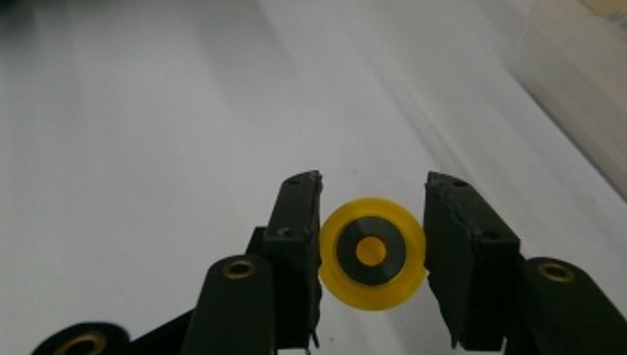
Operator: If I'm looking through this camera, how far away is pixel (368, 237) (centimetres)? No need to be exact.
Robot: 9 centimetres
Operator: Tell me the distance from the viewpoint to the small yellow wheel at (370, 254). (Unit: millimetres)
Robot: 86 millimetres
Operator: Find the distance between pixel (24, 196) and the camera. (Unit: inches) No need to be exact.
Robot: 8 inches
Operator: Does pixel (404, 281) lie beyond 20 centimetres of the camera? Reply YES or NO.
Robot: NO
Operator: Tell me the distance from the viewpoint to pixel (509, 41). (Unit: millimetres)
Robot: 215 millimetres
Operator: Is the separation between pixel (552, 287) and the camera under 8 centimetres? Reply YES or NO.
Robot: YES
